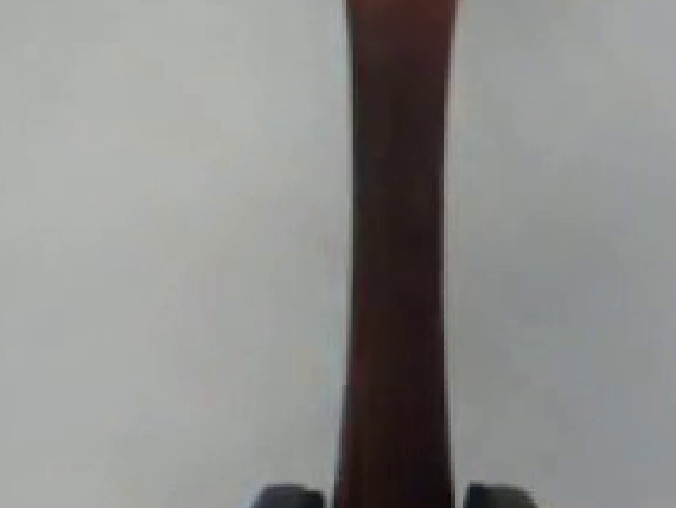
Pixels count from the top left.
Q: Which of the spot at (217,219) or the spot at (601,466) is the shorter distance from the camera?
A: the spot at (217,219)
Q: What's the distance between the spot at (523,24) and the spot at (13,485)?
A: 5.8 inches
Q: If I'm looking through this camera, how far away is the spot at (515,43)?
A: 10.0 inches
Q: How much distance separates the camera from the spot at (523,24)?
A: 9.9 inches
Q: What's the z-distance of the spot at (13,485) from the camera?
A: 9.9 inches
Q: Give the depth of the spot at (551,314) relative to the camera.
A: 12.5 inches
